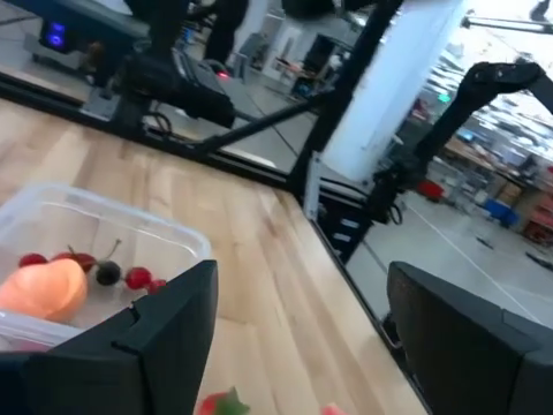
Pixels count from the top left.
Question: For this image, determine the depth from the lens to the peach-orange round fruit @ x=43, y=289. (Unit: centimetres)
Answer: 25.9 centimeters

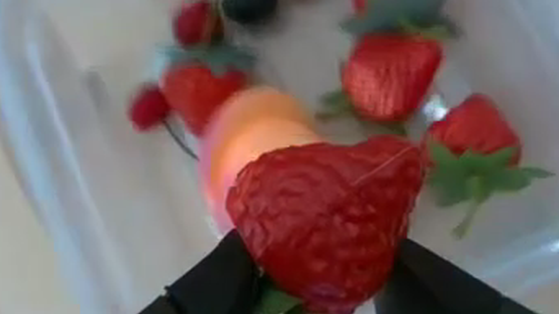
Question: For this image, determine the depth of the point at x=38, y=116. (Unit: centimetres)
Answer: 25.7 centimeters

